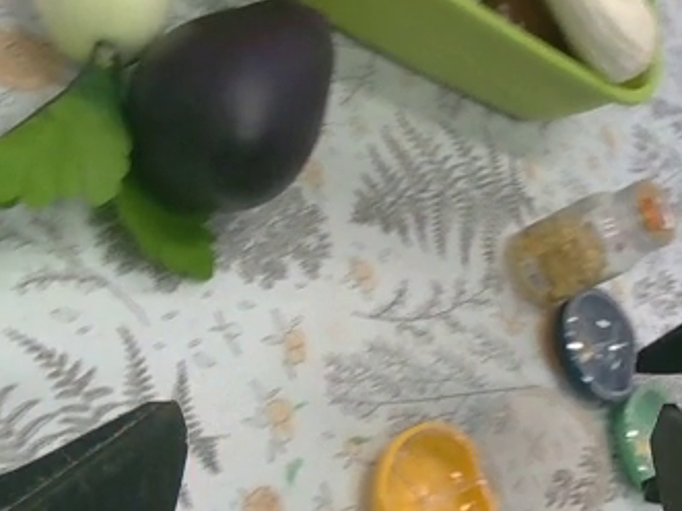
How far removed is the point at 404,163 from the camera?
472 millimetres

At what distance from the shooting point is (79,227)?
344 mm

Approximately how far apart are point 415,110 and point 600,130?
198 mm

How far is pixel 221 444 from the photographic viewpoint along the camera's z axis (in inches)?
13.50

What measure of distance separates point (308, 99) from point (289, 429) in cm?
14.5

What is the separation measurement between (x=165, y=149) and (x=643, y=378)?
34.7cm

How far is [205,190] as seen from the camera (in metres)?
0.33

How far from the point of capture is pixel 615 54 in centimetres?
45.9

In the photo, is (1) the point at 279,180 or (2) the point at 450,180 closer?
(1) the point at 279,180

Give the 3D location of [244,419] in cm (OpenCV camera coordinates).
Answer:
(-4.2, 7.2, 35.4)

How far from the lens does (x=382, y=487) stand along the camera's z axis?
36.6 centimetres

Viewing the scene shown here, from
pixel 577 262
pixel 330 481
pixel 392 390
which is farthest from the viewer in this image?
pixel 577 262

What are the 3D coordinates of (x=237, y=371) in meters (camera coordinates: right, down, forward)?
(-0.045, 0.052, 0.360)

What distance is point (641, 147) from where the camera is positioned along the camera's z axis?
647 mm

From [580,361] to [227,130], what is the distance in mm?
267

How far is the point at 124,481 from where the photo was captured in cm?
12.4

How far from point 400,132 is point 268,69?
154 mm

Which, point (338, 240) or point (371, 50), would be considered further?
point (371, 50)

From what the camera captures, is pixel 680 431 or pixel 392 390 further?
pixel 392 390

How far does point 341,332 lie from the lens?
0.40 m

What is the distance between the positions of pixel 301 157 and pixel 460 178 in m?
0.17

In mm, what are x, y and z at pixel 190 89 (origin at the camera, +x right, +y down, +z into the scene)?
(-56, -62, 320)

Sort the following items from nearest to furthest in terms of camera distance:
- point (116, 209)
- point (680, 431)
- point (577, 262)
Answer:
point (680, 431) < point (116, 209) < point (577, 262)
